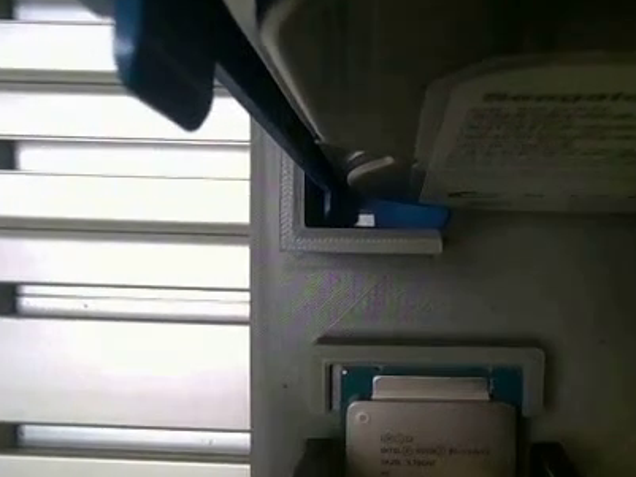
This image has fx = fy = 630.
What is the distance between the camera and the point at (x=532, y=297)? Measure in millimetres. The depth is 157mm.
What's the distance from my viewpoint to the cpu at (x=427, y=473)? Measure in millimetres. 148mm, roughly.
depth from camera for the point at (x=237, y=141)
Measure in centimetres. Estimated at 17.4cm.
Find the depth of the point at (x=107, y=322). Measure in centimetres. Roughly 17.9cm from the viewpoint.
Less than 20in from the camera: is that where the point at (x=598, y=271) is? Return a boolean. true
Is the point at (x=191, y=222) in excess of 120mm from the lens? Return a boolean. true
